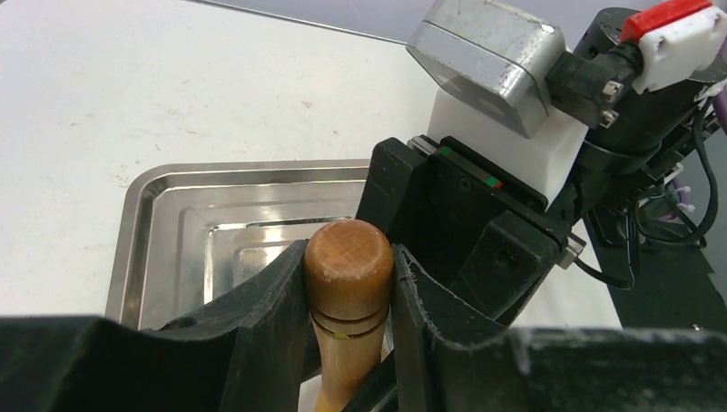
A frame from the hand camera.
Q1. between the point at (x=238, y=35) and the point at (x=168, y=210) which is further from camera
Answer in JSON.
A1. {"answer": "point at (x=238, y=35)"}

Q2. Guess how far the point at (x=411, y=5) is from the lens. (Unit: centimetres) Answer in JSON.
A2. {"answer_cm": 61.2}

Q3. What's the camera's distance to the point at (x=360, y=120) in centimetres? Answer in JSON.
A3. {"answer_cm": 45.6}

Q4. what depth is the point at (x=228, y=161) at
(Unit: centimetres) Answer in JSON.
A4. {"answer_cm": 38.2}

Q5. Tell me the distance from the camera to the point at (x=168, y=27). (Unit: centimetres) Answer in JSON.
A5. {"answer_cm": 49.8}

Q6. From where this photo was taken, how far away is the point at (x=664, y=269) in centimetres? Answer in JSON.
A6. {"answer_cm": 40.1}

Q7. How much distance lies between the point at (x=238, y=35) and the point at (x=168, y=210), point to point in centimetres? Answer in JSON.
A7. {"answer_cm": 29.1}

